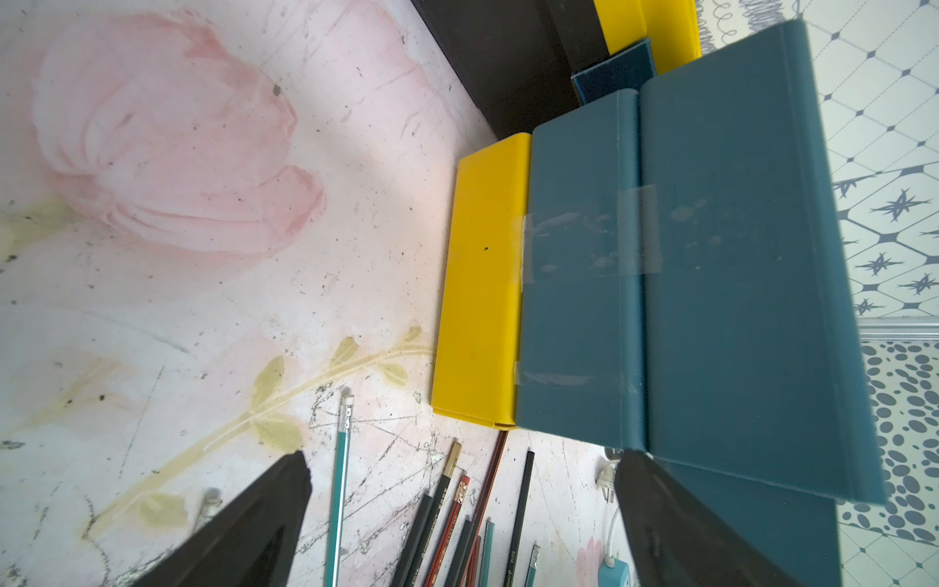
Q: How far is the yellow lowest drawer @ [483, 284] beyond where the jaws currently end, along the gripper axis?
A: around 6.1 inches
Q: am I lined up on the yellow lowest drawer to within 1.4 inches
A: yep
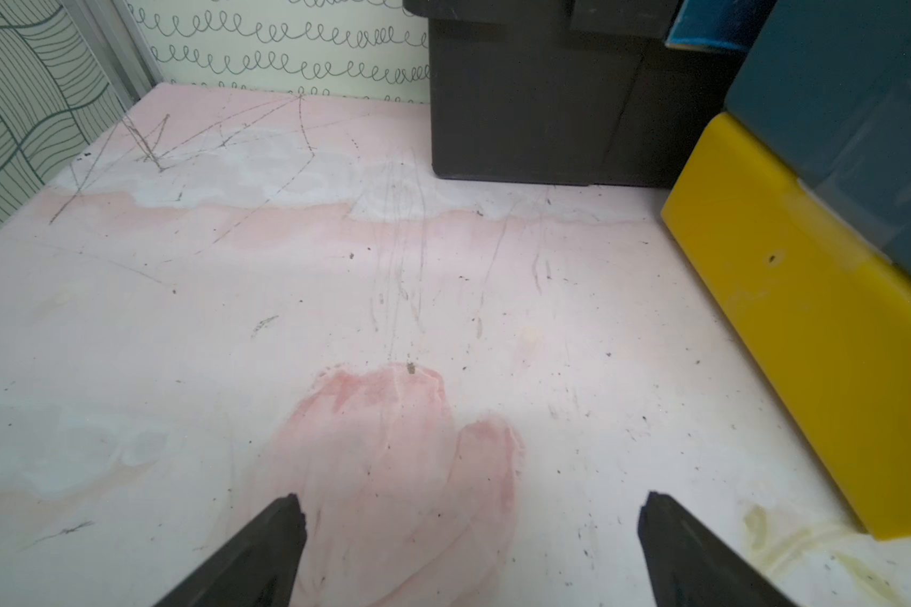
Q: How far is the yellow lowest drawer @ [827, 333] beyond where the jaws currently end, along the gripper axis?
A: around 3.2 inches
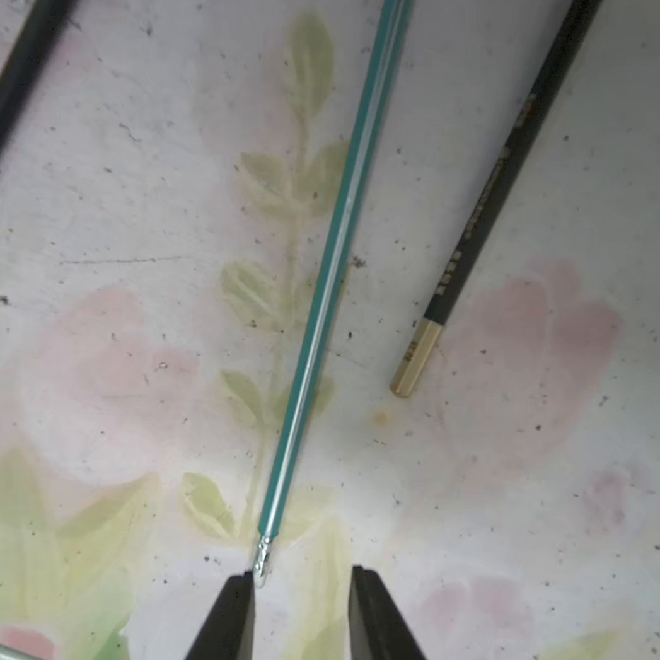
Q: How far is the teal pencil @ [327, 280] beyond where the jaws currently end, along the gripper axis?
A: around 2.6 inches
